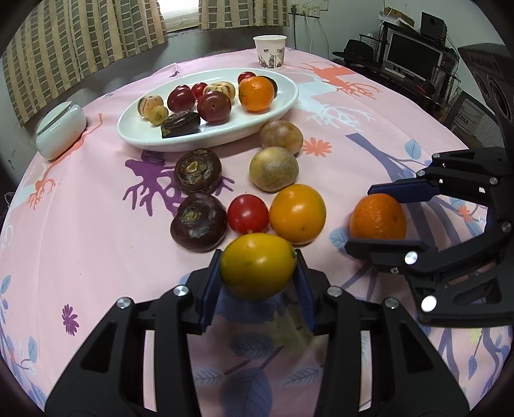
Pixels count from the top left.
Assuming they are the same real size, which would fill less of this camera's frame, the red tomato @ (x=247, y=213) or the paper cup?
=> The paper cup
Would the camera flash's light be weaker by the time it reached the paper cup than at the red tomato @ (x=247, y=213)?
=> Yes
